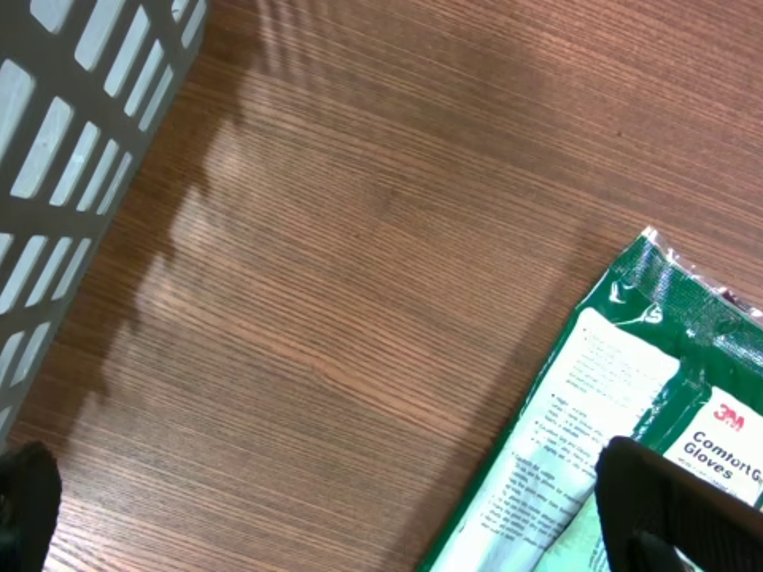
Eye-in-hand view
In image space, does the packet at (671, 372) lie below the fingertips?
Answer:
No.
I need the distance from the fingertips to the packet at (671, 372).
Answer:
222 mm.
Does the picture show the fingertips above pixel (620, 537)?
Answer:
Yes.
